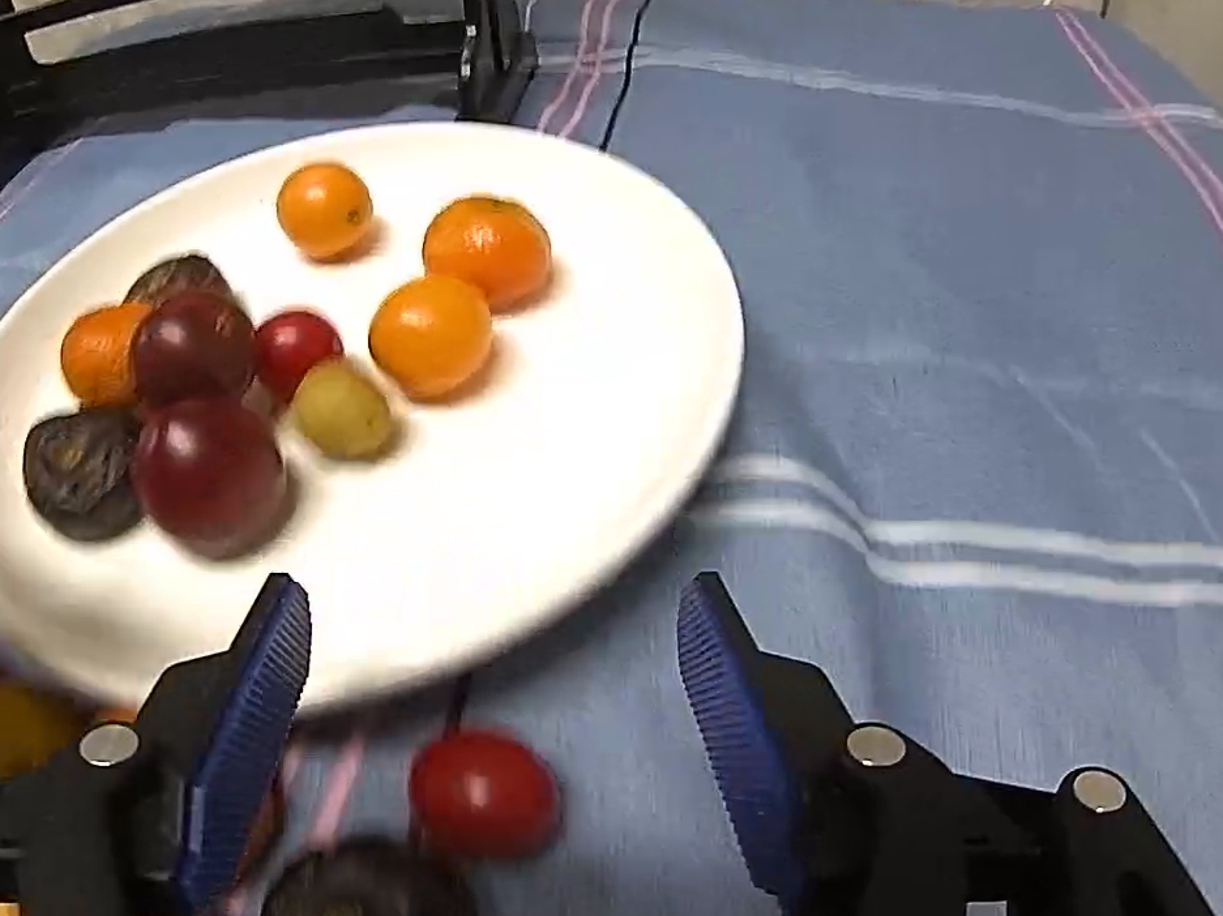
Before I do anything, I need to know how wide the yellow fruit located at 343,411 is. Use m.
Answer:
Roughly 0.031 meters.
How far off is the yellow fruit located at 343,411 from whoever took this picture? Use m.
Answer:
Maybe 0.219 meters.
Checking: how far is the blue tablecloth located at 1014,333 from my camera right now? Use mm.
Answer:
About 242 millimeters.
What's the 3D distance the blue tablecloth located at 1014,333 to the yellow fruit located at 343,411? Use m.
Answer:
About 0.228 meters.
